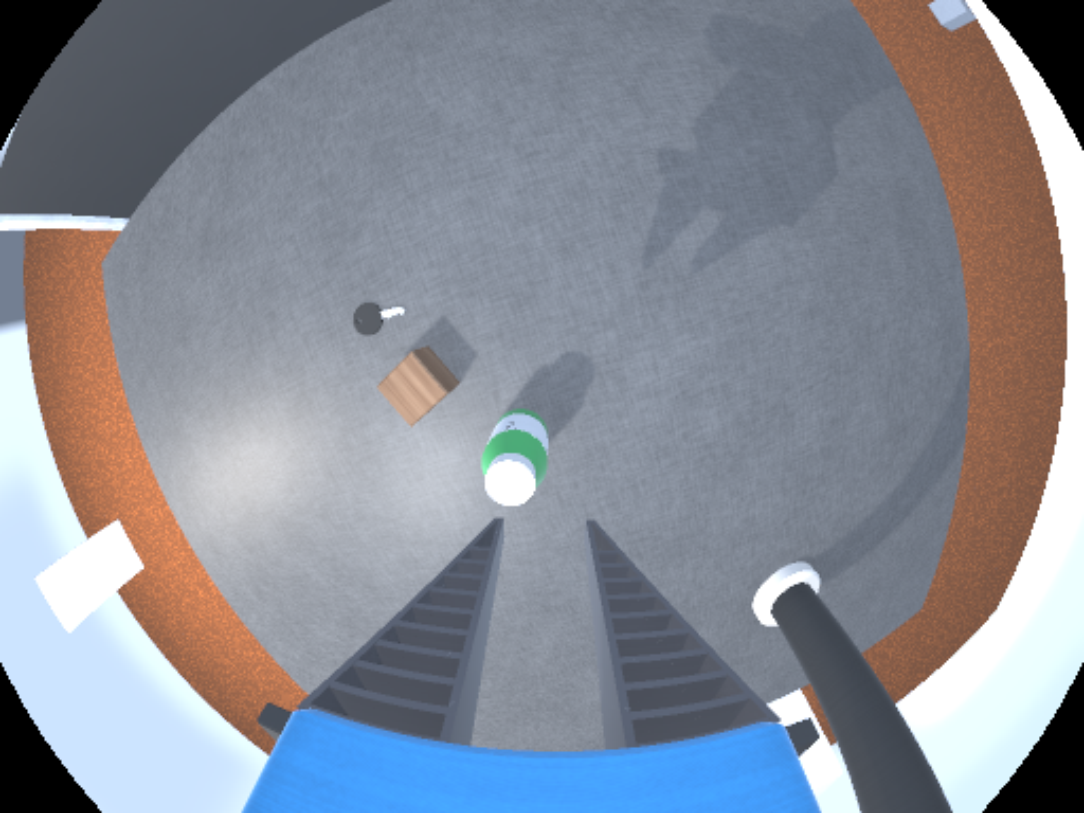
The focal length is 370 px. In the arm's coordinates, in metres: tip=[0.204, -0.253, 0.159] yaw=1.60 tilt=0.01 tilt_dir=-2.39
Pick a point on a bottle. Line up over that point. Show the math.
Bottle: at (515, 458)
Spot straight below the gripper: (548, 407)
Offset right in the image ≈ -0.018 m
Offset up in the image ≈ -0.008 m
Image right, in the arm's axes = (cos(yaw), sin(yaw)) = (cos(1.60), sin(1.60)) = (-0.029, 1.000)
Image up, in the arm's axes = (-sin(yaw), cos(yaw)) = (-1.000, -0.029)
Move = offset right × image right + offset up × image up = -0.018 × (-0.029, 1.000) + (-0.008) × (-1.000, -0.029) = (0.009, -0.018) m
Goal = tip + move = (0.204, -0.253) + (0.009, -0.018) = (0.213, -0.271) m
Length of the move = √(0.009² + (-0.018)²) = 0.02012 m
Already lined up (within 0.02 m)? 0.02012 ≥ 0.02, so no
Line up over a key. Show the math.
Key: at (373, 318)
Spot straight below the gripper: (548, 407)
Offset right in the image ≈ -0.144 m
Offset up in the image ≈ 0.072 m
Image right, in the arm's axes = (cos(yaw), sin(yaw)) = (cos(1.60), sin(1.60)) = (-0.029, 1.000)
Image up, in the arm's axes = (-sin(yaw), cos(yaw)) = (-1.000, -0.029)
Move = offset right × image right + offset up × image up = -0.144 × (-0.029, 1.000) + 0.072 × (-1.000, -0.029) = (-0.068, -0.146) m
Goal = tip + move = (0.204, -0.253) + (-0.068, -0.146) = (0.136, -0.399) m
Length of the move = √((-0.068)² + (-0.146)²) = 0.161 m
Already lined up (within 0.02 m)? 0.161 ≥ 0.02, so no
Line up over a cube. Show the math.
Cube: at (418, 384)
Spot straight below the gripper: (548, 407)
Offset right in the image ≈ -0.092 m
Offset up in the image ≈ 0.026 m
Image right, in the arm's axes = (cos(yaw), sin(yaw)) = (cos(1.60), sin(1.60)) = (-0.029, 1.000)
Image up, in the arm's axes = (-sin(yaw), cos(yaw)) = (-1.000, -0.029)
Move = offset right × image right + offset up × image up = -0.092 × (-0.029, 1.000) + 0.026 × (-1.000, -0.029) = (-0.023, -0.093) m
Goal = tip + move = (0.204, -0.253) + (-0.023, -0.093) = (0.181, -0.346) m
Length of the move = √((-0.023)² + (-0.093)²) = 0.096 m
Already lined up (within 0.02 m)? 0.096 ≥ 0.02, so no
